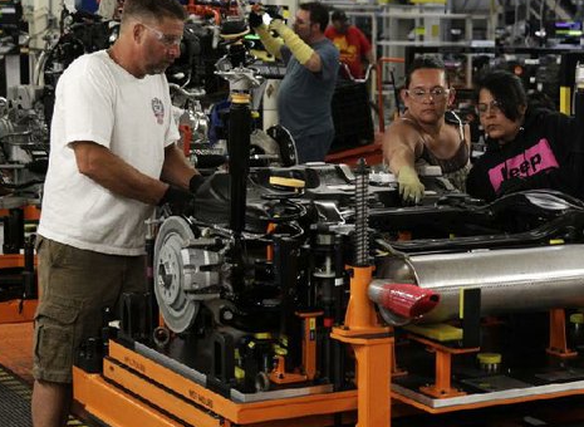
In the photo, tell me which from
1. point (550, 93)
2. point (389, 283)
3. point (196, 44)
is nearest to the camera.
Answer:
point (389, 283)

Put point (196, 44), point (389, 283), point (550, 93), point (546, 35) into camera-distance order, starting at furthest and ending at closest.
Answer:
1. point (546, 35)
2. point (550, 93)
3. point (196, 44)
4. point (389, 283)

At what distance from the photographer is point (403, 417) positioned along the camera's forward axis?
3988mm

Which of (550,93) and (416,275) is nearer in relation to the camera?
(416,275)

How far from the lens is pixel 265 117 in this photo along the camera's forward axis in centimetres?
1042

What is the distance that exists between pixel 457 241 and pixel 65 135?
1.44m

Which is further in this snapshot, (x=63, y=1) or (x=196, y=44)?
(x=63, y=1)

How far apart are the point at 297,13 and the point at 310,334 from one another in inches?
237

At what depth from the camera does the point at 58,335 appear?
15.8 feet

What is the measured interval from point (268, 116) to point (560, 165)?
555 cm

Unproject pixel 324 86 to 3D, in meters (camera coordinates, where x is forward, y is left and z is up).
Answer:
(9.55, -0.23, 0.91)

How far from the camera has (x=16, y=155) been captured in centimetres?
775

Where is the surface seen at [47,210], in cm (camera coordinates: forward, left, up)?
(482, 88, 1)

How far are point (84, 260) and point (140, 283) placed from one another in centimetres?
27

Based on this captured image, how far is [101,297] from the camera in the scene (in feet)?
16.0

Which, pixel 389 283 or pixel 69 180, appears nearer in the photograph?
pixel 389 283

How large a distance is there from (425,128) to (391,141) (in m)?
0.21

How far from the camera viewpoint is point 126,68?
4.73m

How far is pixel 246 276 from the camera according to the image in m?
3.89

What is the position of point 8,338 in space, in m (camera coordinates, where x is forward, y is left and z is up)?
(7.94, 1.67, -0.74)

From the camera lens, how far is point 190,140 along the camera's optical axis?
727cm

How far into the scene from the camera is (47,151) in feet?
24.4

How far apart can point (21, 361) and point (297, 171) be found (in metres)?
3.20
